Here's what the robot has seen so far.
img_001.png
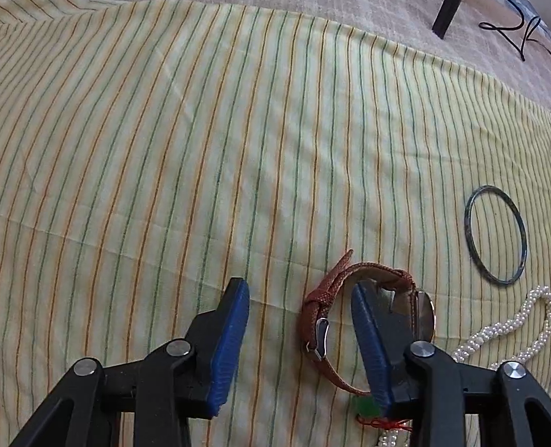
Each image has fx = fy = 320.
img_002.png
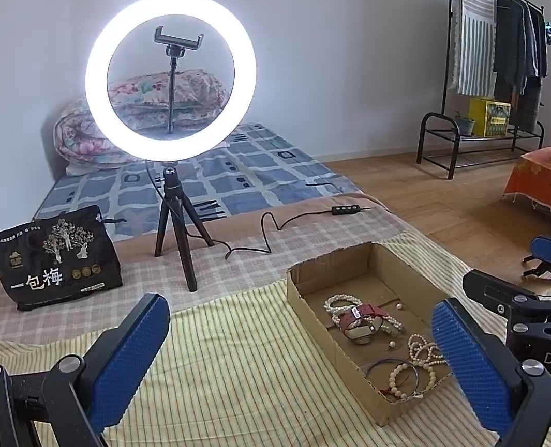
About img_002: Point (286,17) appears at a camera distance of 150 cm.
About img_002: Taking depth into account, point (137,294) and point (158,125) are 82 cm apart.
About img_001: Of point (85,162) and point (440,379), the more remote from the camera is point (85,162).
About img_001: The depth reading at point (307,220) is 15 cm.
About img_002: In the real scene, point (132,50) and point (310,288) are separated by 146 cm, point to point.
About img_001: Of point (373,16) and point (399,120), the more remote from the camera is point (373,16).
